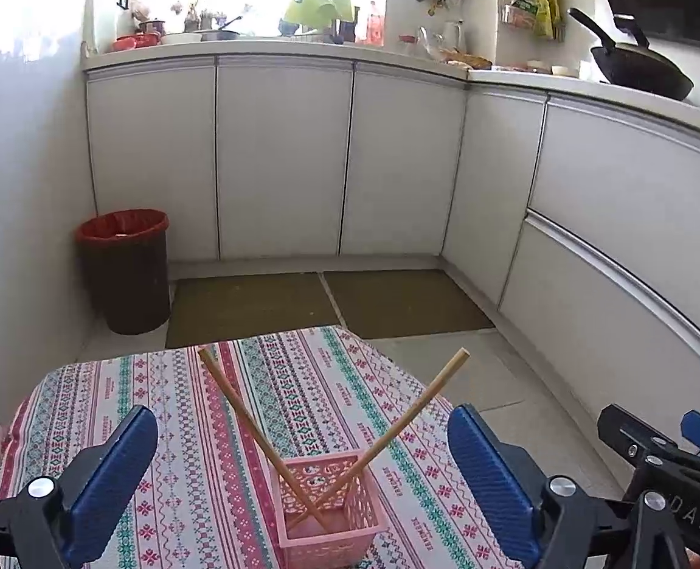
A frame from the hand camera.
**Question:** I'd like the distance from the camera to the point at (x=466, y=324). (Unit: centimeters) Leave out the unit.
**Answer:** 116.4

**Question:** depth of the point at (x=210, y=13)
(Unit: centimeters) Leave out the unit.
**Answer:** 122.9

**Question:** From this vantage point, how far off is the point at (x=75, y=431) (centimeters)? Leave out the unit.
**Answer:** 34.4

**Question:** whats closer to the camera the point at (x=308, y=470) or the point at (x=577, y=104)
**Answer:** point at (x=308, y=470)

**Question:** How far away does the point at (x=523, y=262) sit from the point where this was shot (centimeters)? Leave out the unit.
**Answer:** 97.7

